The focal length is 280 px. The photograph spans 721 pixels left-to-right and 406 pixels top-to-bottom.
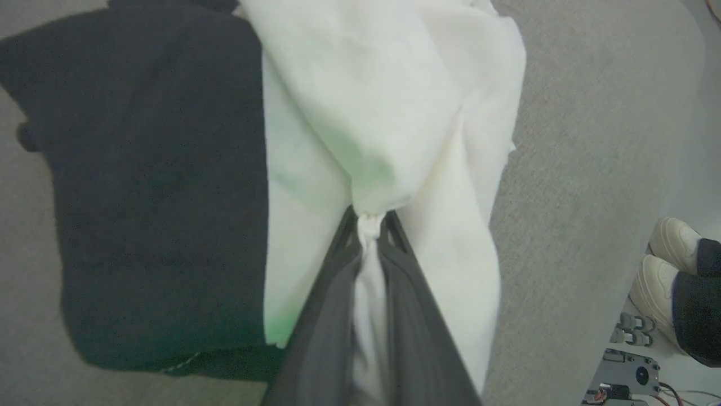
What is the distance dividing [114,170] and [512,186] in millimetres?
212

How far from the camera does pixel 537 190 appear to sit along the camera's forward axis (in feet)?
0.589

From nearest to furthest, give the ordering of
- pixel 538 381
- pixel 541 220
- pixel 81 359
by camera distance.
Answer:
1. pixel 81 359
2. pixel 538 381
3. pixel 541 220

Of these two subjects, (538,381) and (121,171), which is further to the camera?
(538,381)

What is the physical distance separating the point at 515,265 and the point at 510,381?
0.060 meters

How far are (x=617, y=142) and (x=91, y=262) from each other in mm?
330

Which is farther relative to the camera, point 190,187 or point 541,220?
point 541,220

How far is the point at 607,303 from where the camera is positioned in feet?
0.547

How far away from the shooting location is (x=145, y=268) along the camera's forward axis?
115 millimetres

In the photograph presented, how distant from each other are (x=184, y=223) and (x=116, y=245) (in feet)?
0.103

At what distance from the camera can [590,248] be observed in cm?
17.5

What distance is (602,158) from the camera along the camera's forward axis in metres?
0.197

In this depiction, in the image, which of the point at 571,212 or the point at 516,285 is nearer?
the point at 516,285

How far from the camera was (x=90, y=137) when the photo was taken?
112 millimetres

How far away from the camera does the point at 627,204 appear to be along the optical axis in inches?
7.56

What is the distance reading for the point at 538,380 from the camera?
0.466 ft

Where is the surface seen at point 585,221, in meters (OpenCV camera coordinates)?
(0.150, 0.020, 0.180)

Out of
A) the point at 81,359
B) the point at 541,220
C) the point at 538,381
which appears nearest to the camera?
the point at 81,359

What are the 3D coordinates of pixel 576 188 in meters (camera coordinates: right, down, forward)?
(0.149, -0.003, 0.186)

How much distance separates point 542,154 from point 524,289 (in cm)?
9.3

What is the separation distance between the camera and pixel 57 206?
0.113 metres

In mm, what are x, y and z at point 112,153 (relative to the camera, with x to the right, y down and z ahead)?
(-106, -17, 114)

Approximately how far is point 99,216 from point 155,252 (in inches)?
1.12
